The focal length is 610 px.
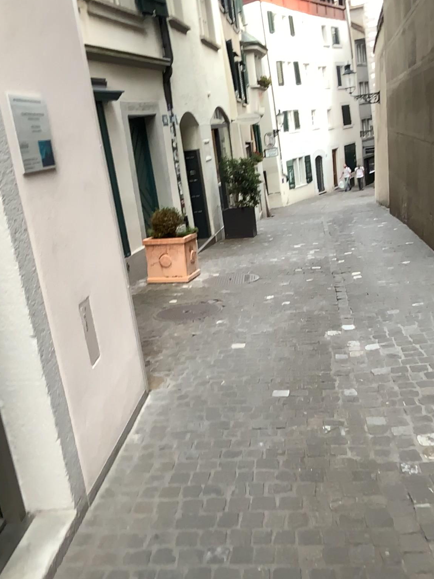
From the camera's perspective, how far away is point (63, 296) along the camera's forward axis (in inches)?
104

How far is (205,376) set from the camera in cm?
406

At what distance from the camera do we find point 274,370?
4.03 m

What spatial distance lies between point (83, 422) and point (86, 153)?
1407 millimetres

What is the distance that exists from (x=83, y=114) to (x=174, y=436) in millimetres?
1765

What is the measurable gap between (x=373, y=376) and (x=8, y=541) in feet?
7.64

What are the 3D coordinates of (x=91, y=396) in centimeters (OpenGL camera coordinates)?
(-59, -50, -283)

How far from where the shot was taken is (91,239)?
312 centimetres

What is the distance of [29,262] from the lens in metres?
2.29

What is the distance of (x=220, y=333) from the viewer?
4.97 metres

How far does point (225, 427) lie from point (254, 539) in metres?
0.99

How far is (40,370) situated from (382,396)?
1.99m

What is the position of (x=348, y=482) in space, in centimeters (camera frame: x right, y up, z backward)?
(57, -83, -261)

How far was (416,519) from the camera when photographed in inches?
91.0

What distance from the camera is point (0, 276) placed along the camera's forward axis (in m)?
2.24

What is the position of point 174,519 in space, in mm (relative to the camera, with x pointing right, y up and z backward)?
(-175, -942, -2472)

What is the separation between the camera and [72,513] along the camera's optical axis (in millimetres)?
2475
